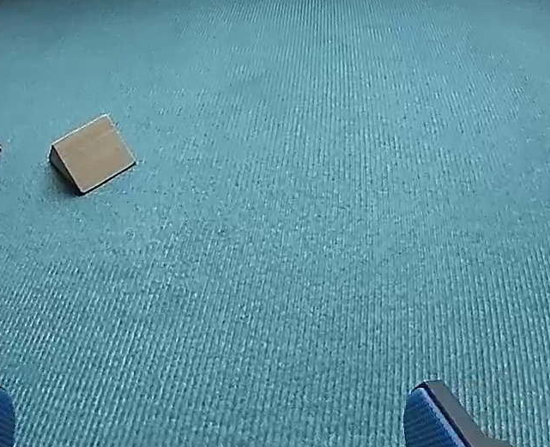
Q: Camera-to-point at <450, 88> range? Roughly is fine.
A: 267 mm
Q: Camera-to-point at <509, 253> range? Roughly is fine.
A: 185 mm
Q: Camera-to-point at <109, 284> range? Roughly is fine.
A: 187 mm
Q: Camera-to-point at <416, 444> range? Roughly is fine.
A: 106 mm
